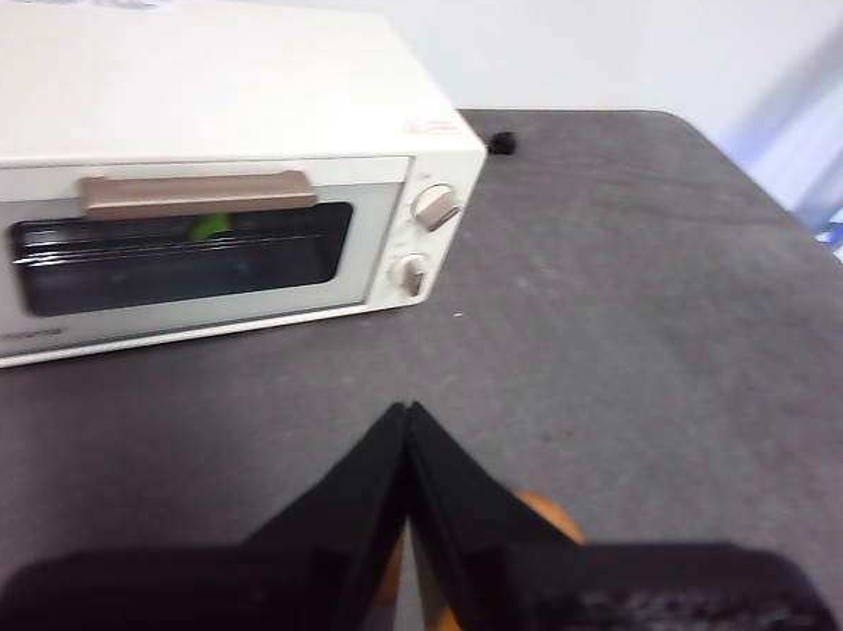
Q: How much more must the gripper move forward for its fingers to be level with the beige handle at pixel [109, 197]?
A: Around 24.6 cm
Q: Does the beige handle sit on the left-hand side of the gripper in this picture?
A: Yes
Q: From the tips of the fingers, how far forward along the approach axis is the cream Toshiba oven?
A: Around 27.5 cm
Q: Which direction and how far sideways to align the fingertips with the cream Toshiba oven?
A: 13.6 cm left
